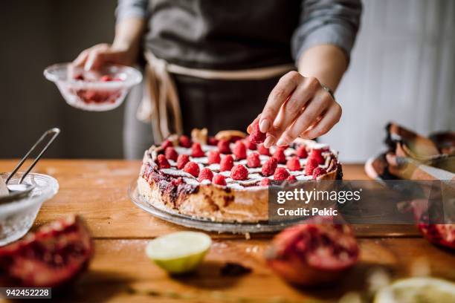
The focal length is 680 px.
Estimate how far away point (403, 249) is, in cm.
73.3
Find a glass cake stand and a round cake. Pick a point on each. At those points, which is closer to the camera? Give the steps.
Glass cake stand: pixel (202, 222), depth ≈ 76.0 cm
Round cake: pixel (227, 173), depth ≈ 86.0 cm
Depths: 76.0 < 86.0
Closer: glass cake stand
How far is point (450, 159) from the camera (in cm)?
86.8
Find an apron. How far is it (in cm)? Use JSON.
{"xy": [168, 93], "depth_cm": 114.9}
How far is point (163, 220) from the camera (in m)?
0.800
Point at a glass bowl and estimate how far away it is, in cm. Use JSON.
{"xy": [93, 85], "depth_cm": 97.7}
